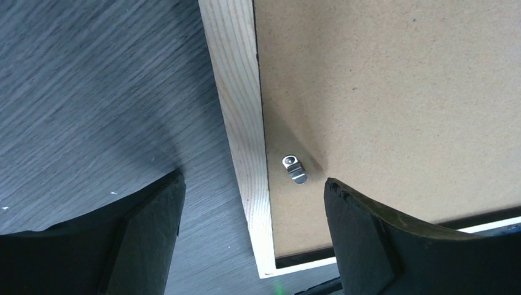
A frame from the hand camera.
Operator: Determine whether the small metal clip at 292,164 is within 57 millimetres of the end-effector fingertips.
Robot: yes
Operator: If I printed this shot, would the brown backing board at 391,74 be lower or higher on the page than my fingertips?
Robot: higher
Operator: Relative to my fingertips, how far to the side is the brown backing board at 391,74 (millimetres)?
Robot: right 59
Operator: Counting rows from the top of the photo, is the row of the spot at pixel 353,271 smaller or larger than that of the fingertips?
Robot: larger
